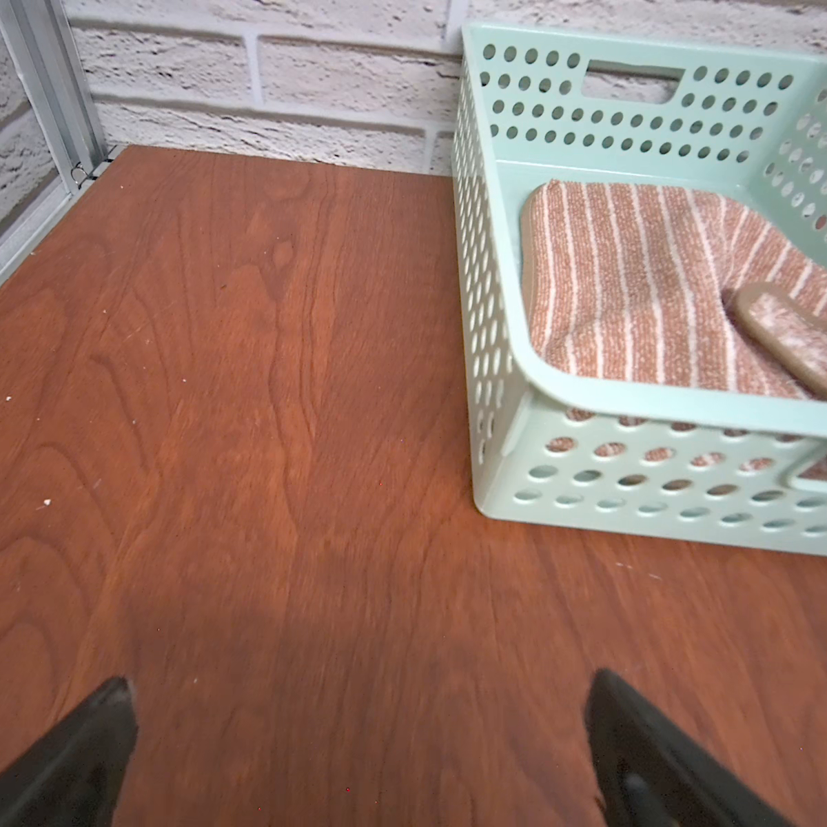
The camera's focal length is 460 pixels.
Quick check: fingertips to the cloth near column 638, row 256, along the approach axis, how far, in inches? That'd be 8.2 inches.
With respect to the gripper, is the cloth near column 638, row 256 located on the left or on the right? Looks like right.
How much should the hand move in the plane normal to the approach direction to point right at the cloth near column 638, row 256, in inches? It's 6.0 inches to the right and 1.9 inches up in the gripper's frame.
